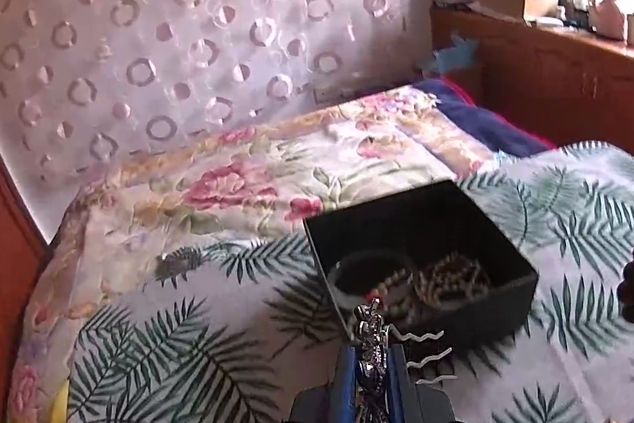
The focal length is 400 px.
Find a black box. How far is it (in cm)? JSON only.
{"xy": [501, 312], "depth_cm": 24.6}
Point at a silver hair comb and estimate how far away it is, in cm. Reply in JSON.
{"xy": [372, 335], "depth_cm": 13.1}
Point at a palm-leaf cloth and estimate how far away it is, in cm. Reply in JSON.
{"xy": [179, 387], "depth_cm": 26.5}
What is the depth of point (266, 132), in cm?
130.2
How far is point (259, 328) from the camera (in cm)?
30.2
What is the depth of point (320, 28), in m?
1.799
